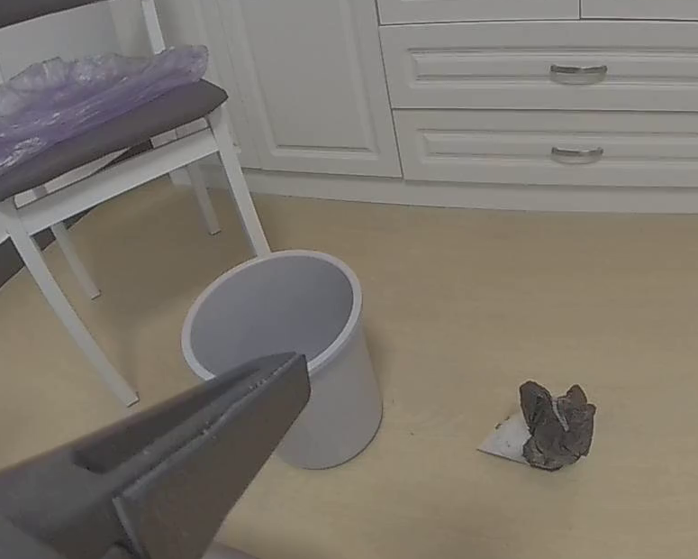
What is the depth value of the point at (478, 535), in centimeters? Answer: The depth is 57.0 cm.
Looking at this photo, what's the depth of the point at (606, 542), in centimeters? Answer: 50.4 cm from the camera.
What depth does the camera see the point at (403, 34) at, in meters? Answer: It's 0.830 m away.
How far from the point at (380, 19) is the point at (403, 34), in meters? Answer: They're about 0.057 m apart.
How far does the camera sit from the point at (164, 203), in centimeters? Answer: The depth is 142.1 cm.
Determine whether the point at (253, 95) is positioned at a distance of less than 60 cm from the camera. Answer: Nope
